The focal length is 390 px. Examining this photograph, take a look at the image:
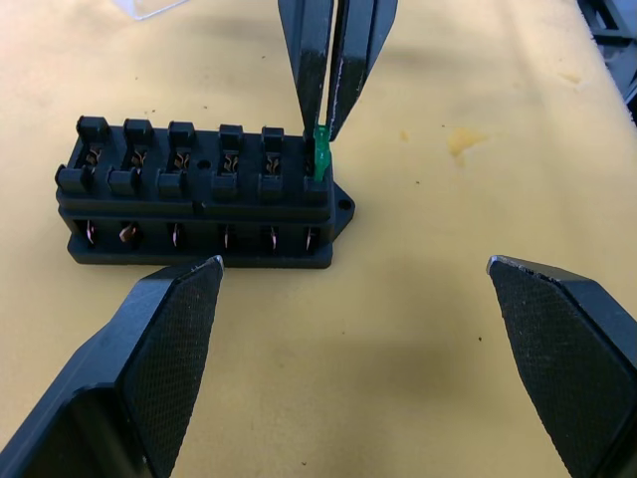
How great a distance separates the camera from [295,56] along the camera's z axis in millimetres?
113

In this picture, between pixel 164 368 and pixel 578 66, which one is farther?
pixel 578 66

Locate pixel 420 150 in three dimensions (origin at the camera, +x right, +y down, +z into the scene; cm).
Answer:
(4.5, -3.9, 17.5)

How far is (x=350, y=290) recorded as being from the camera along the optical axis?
137 millimetres

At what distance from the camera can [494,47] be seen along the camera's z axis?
0.732 ft

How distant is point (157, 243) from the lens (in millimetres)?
135

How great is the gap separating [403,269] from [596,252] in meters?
0.077

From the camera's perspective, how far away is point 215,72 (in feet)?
0.643

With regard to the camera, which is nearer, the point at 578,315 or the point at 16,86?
the point at 578,315

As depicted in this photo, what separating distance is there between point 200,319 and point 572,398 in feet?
0.244

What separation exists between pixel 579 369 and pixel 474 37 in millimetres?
217

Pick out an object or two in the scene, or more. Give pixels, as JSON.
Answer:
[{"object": "clear cover", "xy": [150, 7]}]

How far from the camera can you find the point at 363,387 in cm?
11.9

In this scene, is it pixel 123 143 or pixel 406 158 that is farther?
pixel 406 158

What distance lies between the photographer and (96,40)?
0.206m

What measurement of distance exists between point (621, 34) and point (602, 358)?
25.5 cm

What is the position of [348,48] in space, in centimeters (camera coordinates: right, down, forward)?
(0.8, -5.2, 10.7)

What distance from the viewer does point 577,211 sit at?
0.529 feet
